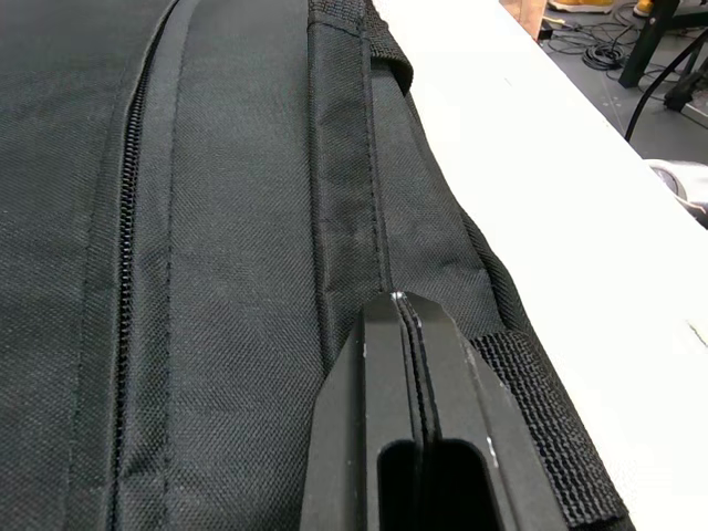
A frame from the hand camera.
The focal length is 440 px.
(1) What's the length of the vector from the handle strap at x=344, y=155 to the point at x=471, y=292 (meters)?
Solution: Around 0.052 m, point to point.
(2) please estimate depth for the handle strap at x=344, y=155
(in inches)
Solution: Roughly 4.9 in.
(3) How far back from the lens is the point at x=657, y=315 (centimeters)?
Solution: I'd say 14.5 cm.
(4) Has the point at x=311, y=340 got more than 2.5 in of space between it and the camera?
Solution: yes
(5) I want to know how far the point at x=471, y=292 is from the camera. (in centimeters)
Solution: I'd say 11.0 cm.
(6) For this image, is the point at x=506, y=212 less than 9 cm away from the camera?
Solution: no
